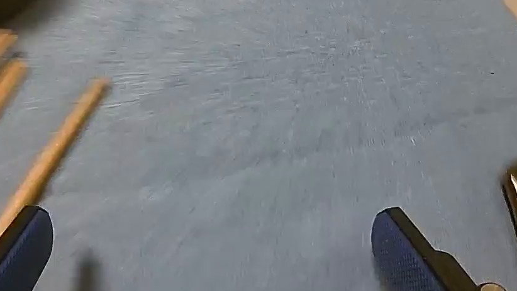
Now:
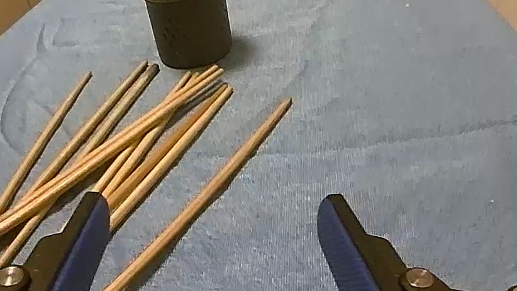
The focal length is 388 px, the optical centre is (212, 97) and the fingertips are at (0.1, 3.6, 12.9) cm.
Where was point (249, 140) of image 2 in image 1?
[35, 168]
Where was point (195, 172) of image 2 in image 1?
out of view
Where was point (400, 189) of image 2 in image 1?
[283, 280]
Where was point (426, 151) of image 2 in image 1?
[336, 181]
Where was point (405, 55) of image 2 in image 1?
out of view
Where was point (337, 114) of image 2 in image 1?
[182, 106]
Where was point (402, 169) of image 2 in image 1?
[290, 226]
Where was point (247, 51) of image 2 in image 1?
out of view
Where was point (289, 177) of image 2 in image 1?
[90, 249]
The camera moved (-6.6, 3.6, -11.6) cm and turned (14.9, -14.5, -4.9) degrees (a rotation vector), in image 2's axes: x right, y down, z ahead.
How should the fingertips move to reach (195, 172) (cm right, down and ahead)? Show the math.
In image 1: out of view, so can't triangulate
Depth: about 25.3 cm
Right of the camera = (x - centre x) * depth / focal length = (195 - 212) * 25.3 / 388 = -1.1 cm
Down from the camera = (y - centre y) * depth / focal length = (172 - 97) * 25.3 / 388 = 4.9 cm
Offset = (right, down, depth) - fingertips = (-1.1, 4.9, 25.3) - (0.1, 3.6, 12.9) = (-1.2, 1.3, 12.4) cm
Between the fingers? no
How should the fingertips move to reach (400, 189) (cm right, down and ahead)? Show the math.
In image 1: (283, 280)
Lens distortion: significant, but it mostly cancels in the depth
Without the rotation = (283, 280) rotated by (-14.9, 14.5, 4.9) degrees = (392, 463)
Shift in y = 463 - 189 = 274 px
Pixels from centre = 463 - 97 = 366 px
Depth = (focal length * move down - pixels from centre * move ahead) / shift = (388 * 3.6 - 366 * (-11.6)) / 274 = (1396.8 - (-4245.6)) / 274 = 5642.4 / 274 = 20.6 cm
Right of the camera: about 11.1 cm
Down from the camera: about 5.4 cm
Offset = (right, down, depth) - fingertips = (11.1, 5.4, 20.6) - (0.1, 3.6, 12.9) = (11.0, 1.8, 7.7) cm
Between the fingers? no
